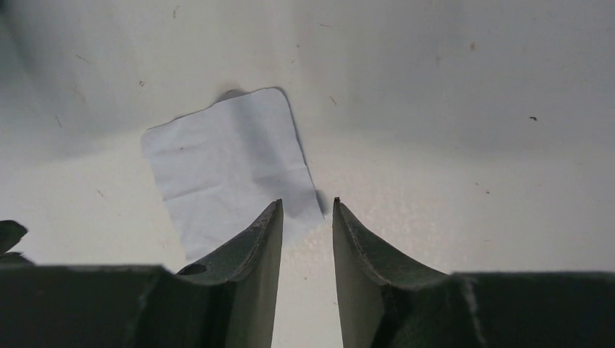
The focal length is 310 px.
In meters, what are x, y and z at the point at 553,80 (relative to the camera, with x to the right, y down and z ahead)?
(0.116, -0.044, 0.147)

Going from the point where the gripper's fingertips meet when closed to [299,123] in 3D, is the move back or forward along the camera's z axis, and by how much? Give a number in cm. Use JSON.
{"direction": "forward", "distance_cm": 4.6}

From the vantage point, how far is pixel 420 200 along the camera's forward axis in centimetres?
18.4

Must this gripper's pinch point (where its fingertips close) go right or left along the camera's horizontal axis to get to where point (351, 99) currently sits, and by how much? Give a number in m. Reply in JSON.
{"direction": "right", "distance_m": 0.025}

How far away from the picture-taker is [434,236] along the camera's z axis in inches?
7.38

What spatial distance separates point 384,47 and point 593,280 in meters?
0.156

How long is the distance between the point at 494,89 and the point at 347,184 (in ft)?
0.310

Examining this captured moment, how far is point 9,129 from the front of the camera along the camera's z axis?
0.960ft

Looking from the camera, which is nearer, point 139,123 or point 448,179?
point 448,179

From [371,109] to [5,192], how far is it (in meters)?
0.387

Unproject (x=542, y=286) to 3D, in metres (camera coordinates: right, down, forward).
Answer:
(0.024, 0.012, 0.032)

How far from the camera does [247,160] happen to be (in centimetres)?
21.5

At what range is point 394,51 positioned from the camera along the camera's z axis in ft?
0.545

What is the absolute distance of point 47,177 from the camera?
294 millimetres

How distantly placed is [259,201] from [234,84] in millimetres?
81

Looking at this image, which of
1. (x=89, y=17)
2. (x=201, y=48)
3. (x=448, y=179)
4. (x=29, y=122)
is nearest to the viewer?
(x=448, y=179)

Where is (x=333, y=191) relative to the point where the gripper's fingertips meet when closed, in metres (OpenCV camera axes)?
(0.016, -0.006, 0.052)

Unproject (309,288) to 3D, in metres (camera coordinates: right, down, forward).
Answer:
(-0.001, 0.084, 0.229)

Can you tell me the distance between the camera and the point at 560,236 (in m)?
0.164

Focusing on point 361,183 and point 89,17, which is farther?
point 89,17

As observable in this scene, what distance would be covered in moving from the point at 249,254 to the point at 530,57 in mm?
157

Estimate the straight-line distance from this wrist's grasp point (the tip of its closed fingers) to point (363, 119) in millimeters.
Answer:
67

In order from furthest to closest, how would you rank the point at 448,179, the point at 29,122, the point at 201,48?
the point at 29,122 > the point at 201,48 > the point at 448,179

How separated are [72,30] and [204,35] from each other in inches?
4.66

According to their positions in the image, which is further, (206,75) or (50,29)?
(50,29)

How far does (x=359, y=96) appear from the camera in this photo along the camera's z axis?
0.179 meters

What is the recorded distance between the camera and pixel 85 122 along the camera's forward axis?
0.845 feet
